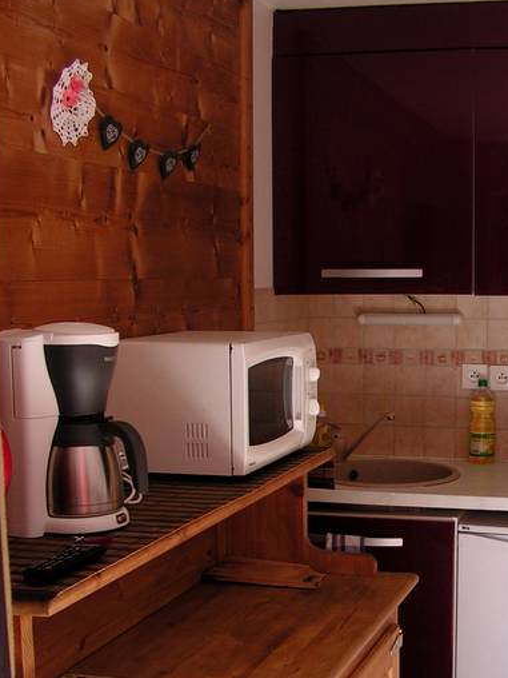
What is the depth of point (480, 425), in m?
3.560
